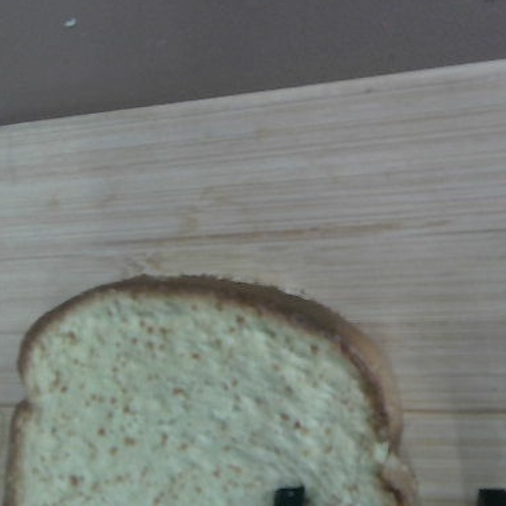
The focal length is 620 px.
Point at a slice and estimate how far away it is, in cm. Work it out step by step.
Location: (193, 400)
Edge pixels: (26, 390), (396, 390)
Size in the image = 396 − 26 = 370 px
Actual size ≈ 10.1 cm
Depth = focal length × actual size ÷ size in the image = 620 × 10.1 ÷ 370 = 16.9 cm
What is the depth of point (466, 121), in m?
0.15
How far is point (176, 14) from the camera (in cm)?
19.3
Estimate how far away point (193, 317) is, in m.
0.16
